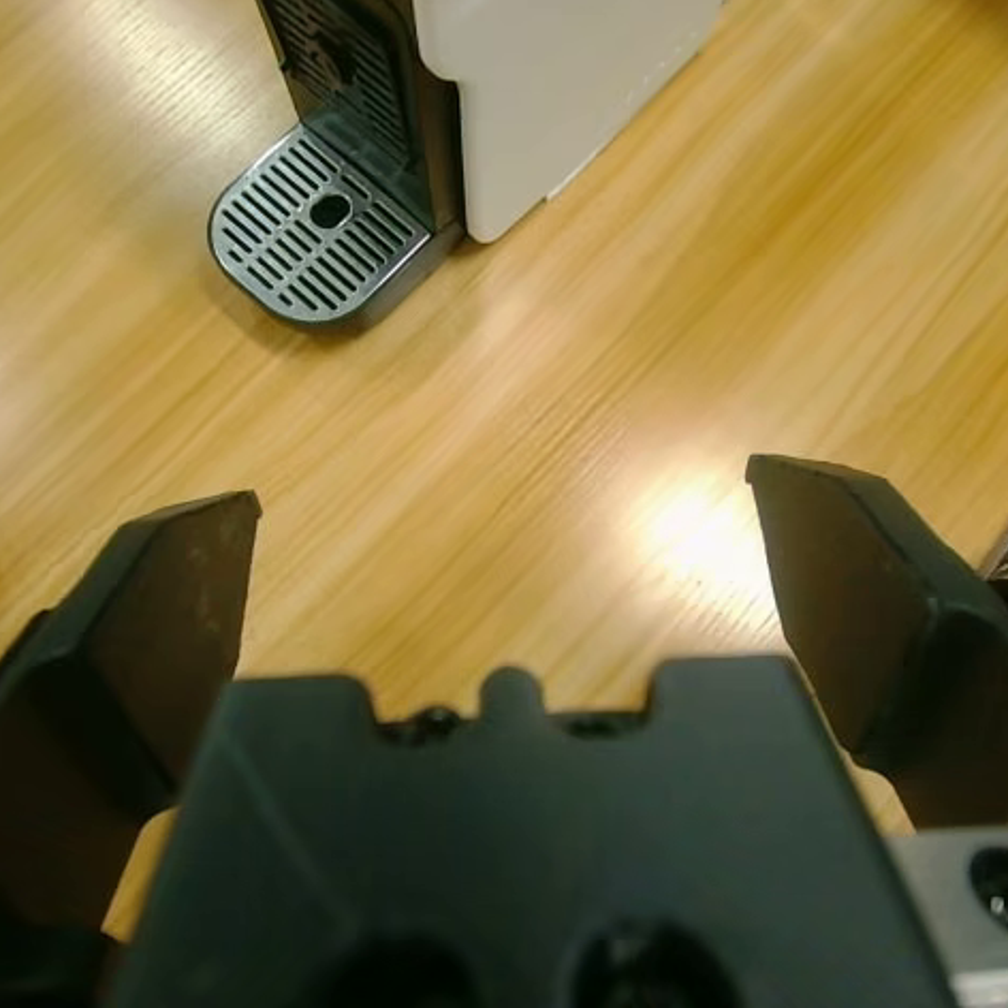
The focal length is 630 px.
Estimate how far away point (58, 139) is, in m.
0.31
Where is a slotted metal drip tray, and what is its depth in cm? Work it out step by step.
Pixel: (306, 233)
Edge pixels: (244, 176), (372, 293)
Apparent size = √((372 - 244)² + (293 - 176)²) = 173 px
Physical size ≈ 8.1 cm
Depth = focal length × physical size / apparent size = 630 × 8.1 / 173 = 29.5 cm
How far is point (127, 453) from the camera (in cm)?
28.8
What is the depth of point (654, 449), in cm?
29.6
